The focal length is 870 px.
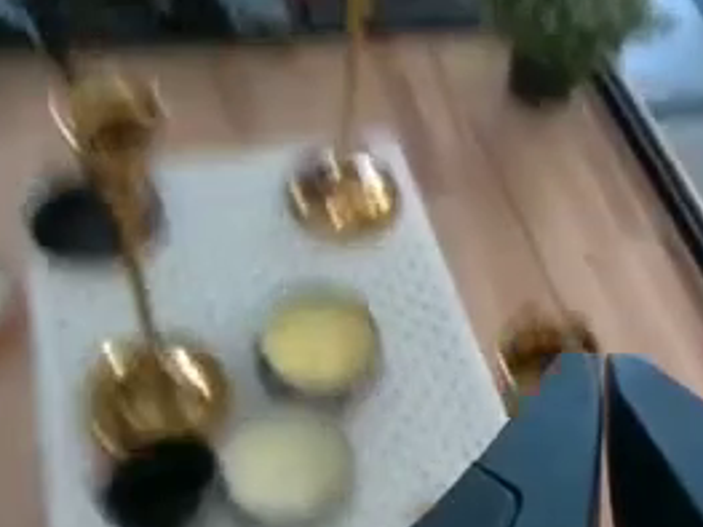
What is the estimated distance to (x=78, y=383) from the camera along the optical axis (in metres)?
0.456

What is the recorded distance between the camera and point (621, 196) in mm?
749

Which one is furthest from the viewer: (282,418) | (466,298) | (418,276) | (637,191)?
(637,191)

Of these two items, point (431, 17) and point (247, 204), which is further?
point (431, 17)

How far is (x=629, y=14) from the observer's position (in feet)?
2.197

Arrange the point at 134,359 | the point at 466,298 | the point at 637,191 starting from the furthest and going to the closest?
the point at 637,191, the point at 466,298, the point at 134,359

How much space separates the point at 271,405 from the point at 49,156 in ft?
1.191

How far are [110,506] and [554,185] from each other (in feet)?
1.550

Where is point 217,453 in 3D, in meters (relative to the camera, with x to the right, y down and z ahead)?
(-0.061, 0.090, 0.437)

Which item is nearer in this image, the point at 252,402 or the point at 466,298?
the point at 252,402

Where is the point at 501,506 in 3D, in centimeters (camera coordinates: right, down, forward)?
(1.2, 1.9, 6.7)

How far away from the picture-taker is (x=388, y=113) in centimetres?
78.9

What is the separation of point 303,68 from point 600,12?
0.280m

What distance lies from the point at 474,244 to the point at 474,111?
6.27 inches

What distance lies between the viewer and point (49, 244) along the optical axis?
1.658 ft

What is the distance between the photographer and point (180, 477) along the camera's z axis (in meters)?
0.425

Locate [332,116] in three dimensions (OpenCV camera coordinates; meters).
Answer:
(-0.013, -0.128, 0.780)

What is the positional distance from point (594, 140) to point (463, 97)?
0.129 m

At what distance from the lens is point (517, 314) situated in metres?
0.667

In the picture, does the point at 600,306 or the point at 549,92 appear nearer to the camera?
the point at 600,306

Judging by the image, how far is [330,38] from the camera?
0.841 metres

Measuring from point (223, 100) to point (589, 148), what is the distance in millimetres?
326

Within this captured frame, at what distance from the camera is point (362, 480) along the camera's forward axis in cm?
43.2
